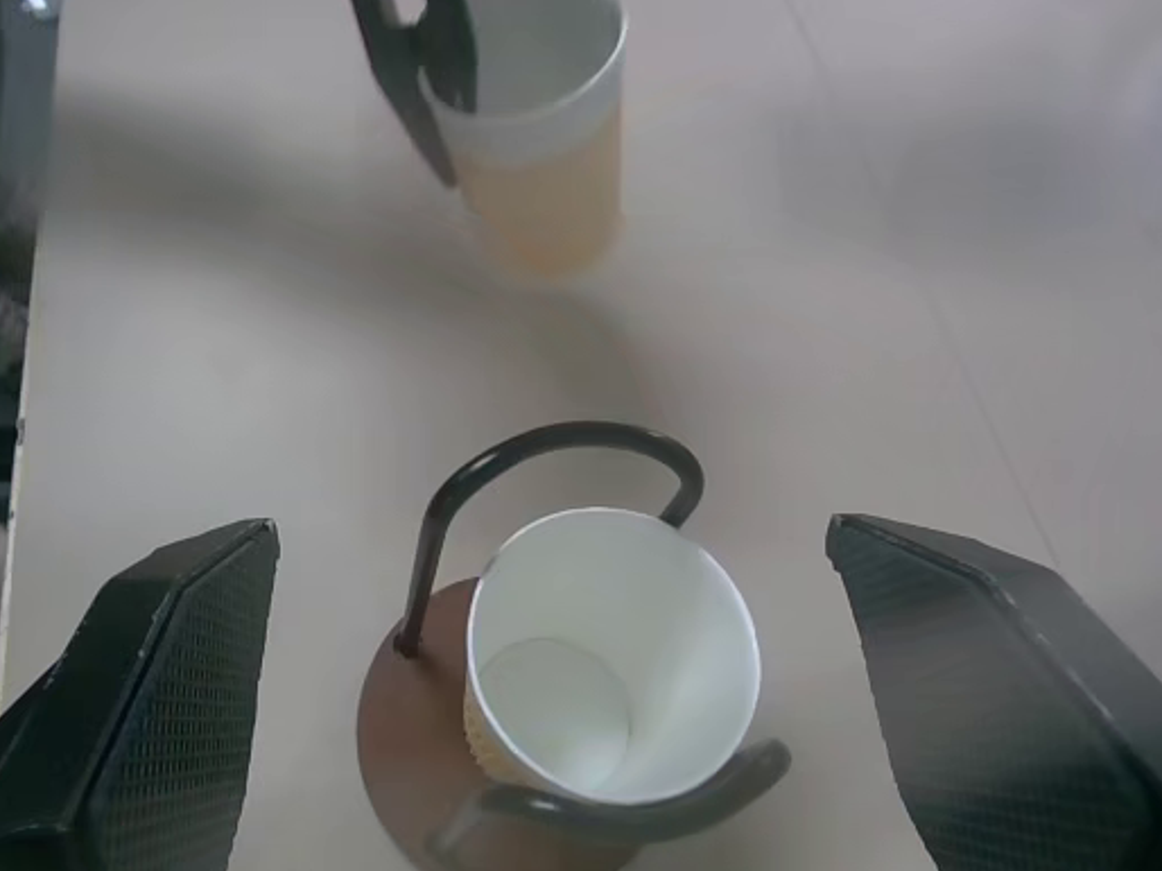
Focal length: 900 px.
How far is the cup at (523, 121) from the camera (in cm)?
30.5
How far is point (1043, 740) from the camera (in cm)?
6.7
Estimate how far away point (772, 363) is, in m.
0.374
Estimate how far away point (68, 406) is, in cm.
33.5
